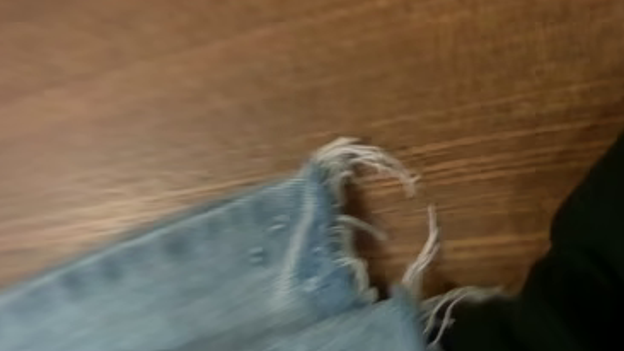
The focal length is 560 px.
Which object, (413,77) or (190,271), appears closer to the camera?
(413,77)

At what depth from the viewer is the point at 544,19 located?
14.2 cm

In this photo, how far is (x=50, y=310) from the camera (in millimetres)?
196

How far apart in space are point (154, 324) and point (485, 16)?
136 millimetres

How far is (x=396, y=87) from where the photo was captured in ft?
0.51

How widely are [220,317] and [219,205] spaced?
1.36 inches

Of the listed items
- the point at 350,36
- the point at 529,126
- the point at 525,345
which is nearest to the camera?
the point at 525,345

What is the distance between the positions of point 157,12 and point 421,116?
9.5cm

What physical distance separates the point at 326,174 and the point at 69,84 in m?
0.10

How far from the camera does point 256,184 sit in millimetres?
170

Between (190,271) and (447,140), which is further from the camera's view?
(190,271)

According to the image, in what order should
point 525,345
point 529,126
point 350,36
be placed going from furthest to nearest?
point 350,36 → point 529,126 → point 525,345

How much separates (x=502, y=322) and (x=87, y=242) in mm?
138

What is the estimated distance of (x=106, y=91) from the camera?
194 millimetres

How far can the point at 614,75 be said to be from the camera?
0.13m

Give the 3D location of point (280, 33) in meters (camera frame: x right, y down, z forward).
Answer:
(-0.009, -0.042, 0.171)

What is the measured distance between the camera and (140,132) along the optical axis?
0.615 ft

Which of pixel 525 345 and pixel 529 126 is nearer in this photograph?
pixel 525 345

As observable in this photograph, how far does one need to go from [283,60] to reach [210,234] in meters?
0.06

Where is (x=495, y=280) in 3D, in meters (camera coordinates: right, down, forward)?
(0.049, 0.028, 0.141)

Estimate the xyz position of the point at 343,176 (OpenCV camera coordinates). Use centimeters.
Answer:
(0.9, 0.0, 15.9)

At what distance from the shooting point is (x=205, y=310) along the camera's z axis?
0.568 ft

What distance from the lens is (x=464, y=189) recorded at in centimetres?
14.6
